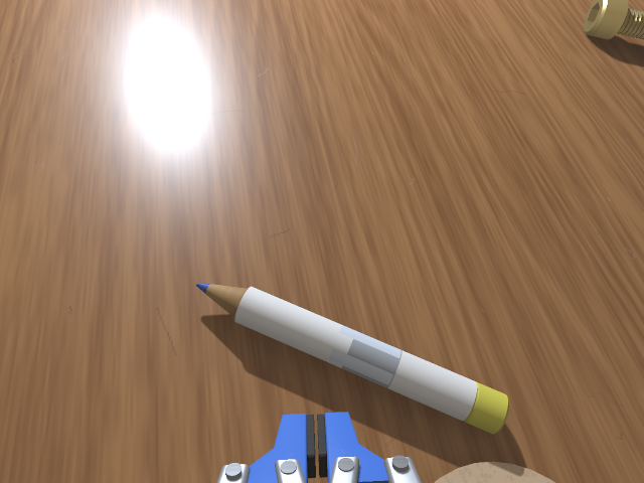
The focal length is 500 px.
* **the marker seen at column 363, row 356 distance from viewpoint:** 0.203 meters
* **the point at column 434, row 208 distance from viewpoint:** 0.277 meters
* **the bolt seen at column 614, row 19 distance from viewpoint:** 0.389 meters
* **the point at column 634, row 413 distance from viewpoint:** 0.222 meters
* **the point at column 370, row 401 distance from viewpoint:** 0.209 meters
* **the point at column 323, row 310 distance from viewpoint:** 0.231 meters
* **nearer the camera, the point at column 587, row 406 or the point at column 468, row 151:** the point at column 587, row 406
